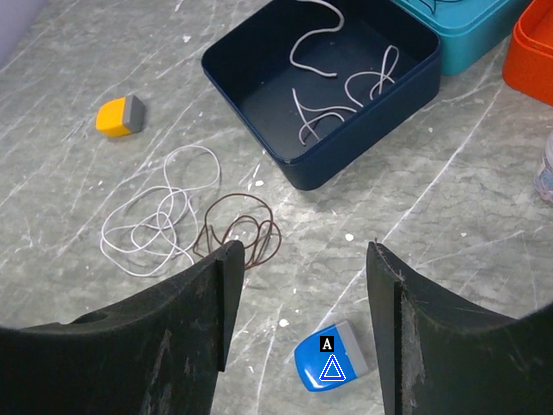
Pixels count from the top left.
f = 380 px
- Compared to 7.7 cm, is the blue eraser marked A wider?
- No.
